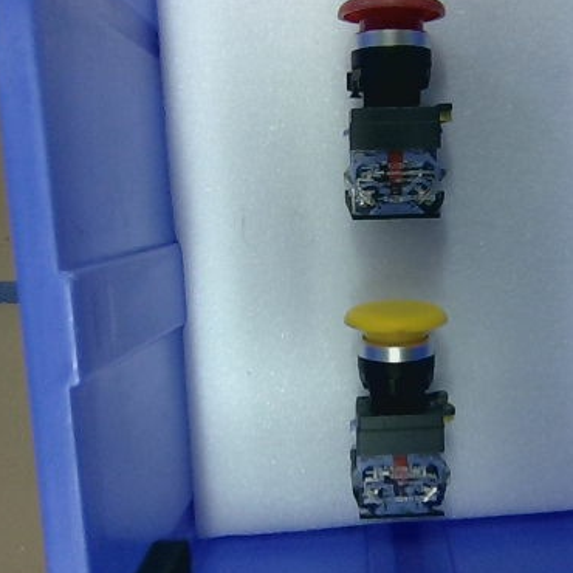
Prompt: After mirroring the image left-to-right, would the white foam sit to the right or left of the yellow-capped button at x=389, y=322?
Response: right

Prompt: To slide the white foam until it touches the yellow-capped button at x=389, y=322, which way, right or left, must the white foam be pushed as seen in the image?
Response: right

